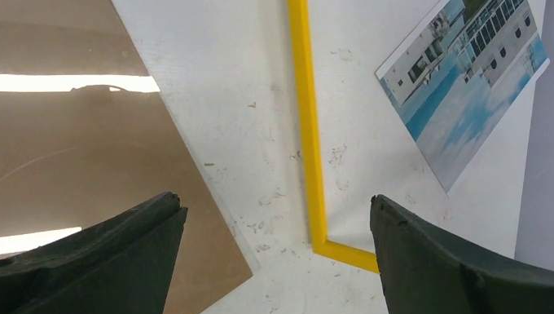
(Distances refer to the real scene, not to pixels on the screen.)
[request] The spot at (307, 22) to the spot at (367, 232), how far?
[reply] Somewhere around 33.5 centimetres.
[request] How far away does the spot at (367, 232) sit from the point where this was shot?
[reply] Its depth is about 57.0 centimetres.
[request] Depth estimate for the spot at (218, 218), please.
[reply] Roughly 44.8 centimetres.
